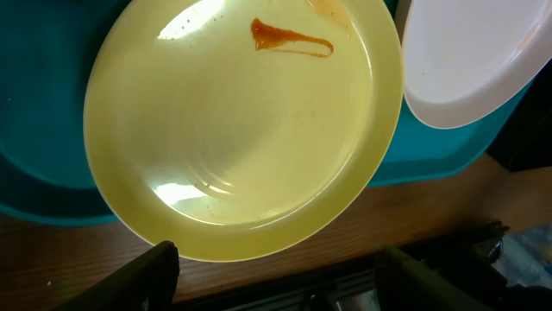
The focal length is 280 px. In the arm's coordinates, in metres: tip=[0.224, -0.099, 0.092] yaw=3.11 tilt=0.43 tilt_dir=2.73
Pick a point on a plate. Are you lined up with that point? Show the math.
Plate: pixel (238, 130)
Going straight down, the gripper lands at: (214, 128)
Gap right in the picture ≈ 0.014 m
Gap up in the picture ≈ -0.005 m
Picture right, in the arm's axes = (cos(yaw), sin(yaw)) = (cos(3.11), sin(3.11)) = (-1.000, 0.032)
Picture up, in the arm's axes = (-sin(yaw), cos(yaw)) = (-0.032, -1.000)
Move = gap right × picture right + gap up × picture up = 0.014 × (-1.000, 0.032) + (-0.005) × (-0.032, -1.000) = (-0.014, 0.005) m
Goal = tip + move = (0.224, -0.099) + (-0.014, 0.005) = (0.210, -0.094) m
Length of the move = √((-0.014)² + 0.005²) = 0.015 m
Lined up (within 0.02 m)? 0.015 < 0.02, so yes
